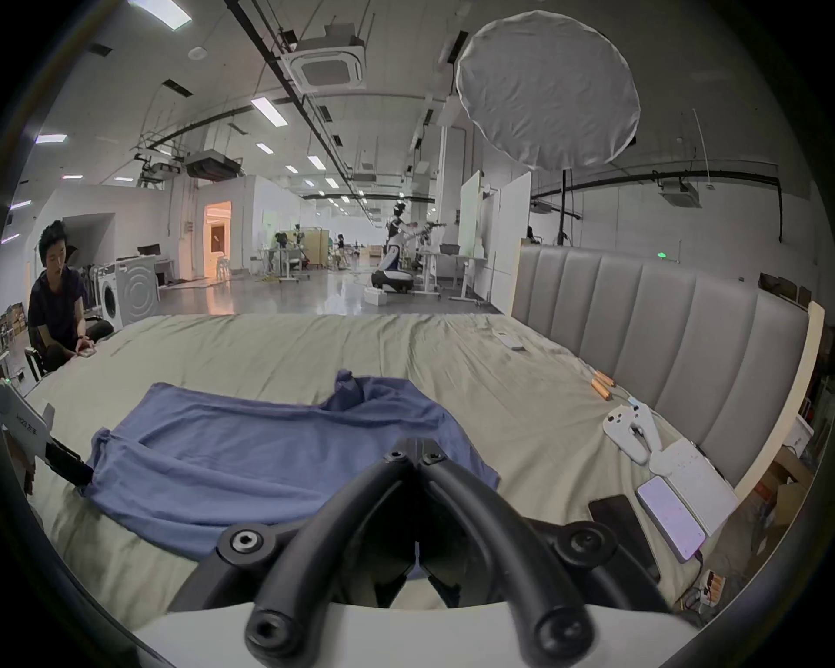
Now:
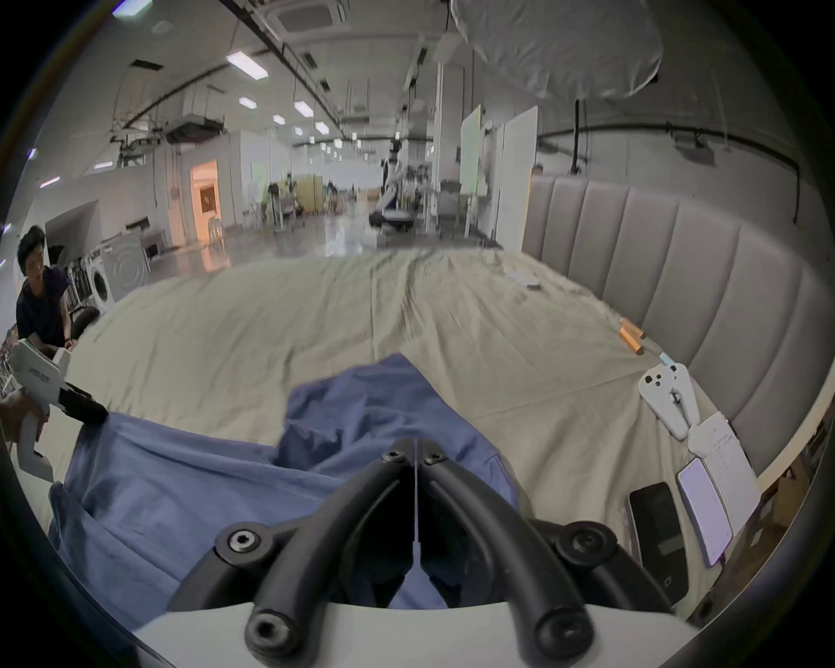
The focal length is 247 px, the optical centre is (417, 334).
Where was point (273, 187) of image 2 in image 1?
[281, 236]
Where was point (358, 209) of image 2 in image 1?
[360, 265]
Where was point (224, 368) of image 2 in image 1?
[257, 403]
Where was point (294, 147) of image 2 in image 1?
[304, 199]
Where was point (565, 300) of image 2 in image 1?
[544, 359]
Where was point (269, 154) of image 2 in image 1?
[281, 202]
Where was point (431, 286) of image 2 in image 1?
[430, 349]
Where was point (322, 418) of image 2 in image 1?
[346, 445]
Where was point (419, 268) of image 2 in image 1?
[420, 331]
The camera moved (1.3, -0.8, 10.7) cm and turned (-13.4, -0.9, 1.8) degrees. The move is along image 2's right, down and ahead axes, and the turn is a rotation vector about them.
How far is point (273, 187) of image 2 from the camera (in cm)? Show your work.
Same point in image 1: (281, 236)
Lens distortion: too large to triangulate
Estimated depth ≈ 467.0 cm
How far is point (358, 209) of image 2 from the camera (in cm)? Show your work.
Same point in image 1: (360, 265)
Lens distortion: too large to triangulate
Estimated depth ≈ 595.5 cm
